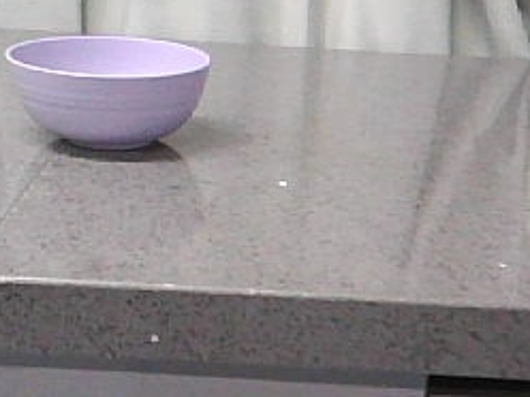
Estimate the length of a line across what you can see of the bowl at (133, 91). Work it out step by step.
Actual size ≈ 11.4 cm
Edges: (20, 91), (201, 91)
Size in the image = 201 − 20 = 181 px
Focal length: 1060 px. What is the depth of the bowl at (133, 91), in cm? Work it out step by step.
Distance = focal length × actual size ÷ size in the image = 1060 × 11.4 ÷ 181 = 66.8 cm
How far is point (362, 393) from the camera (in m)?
0.53
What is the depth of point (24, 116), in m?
0.77
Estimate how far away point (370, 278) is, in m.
0.52
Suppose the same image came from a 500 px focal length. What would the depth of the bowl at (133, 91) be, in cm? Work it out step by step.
Distance = focal length × actual size ÷ size in the image = 500 × 11.4 ÷ 181 = 31.5 cm
